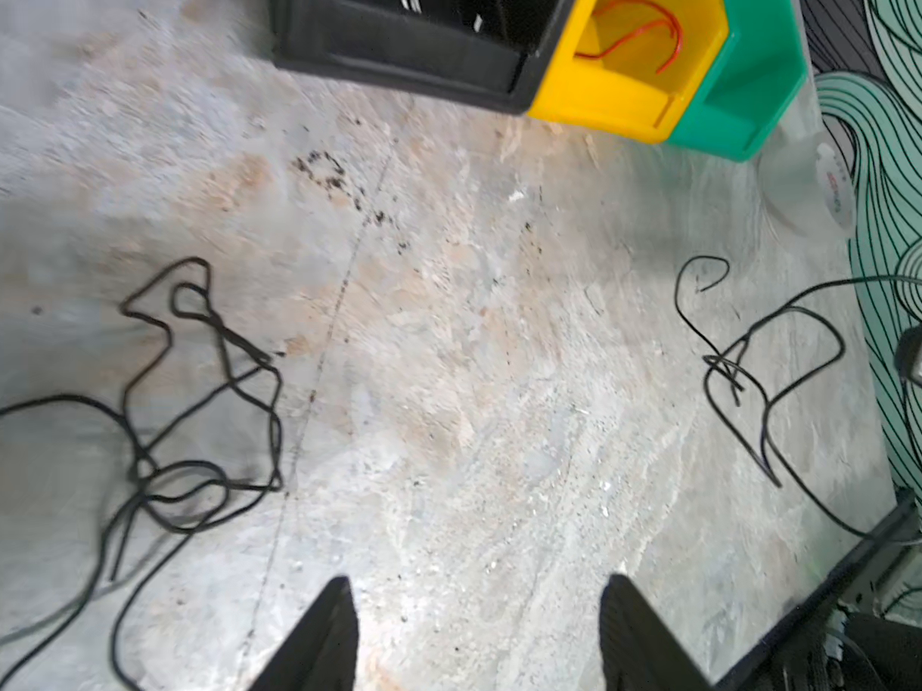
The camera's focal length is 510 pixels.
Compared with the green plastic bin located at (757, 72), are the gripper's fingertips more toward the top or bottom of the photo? The gripper's fingertips are closer to the bottom edge than the green plastic bin located at (757, 72).
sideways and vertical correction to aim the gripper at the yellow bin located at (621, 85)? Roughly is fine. Needs 8 cm right and 6 cm up to point at the yellow bin located at (621, 85).
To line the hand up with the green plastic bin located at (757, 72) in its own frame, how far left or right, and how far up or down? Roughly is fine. The in-plane displacement from the gripper axis to the green plastic bin located at (757, 72) amounts to 21 cm right and 6 cm up.
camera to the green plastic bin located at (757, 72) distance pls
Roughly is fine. Maybe 38 cm.
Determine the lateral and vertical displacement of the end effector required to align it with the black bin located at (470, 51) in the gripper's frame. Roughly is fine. Shift 0 cm left and 8 cm up.
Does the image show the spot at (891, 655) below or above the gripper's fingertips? The spot at (891, 655) appears below the gripper's fingertips in the image.
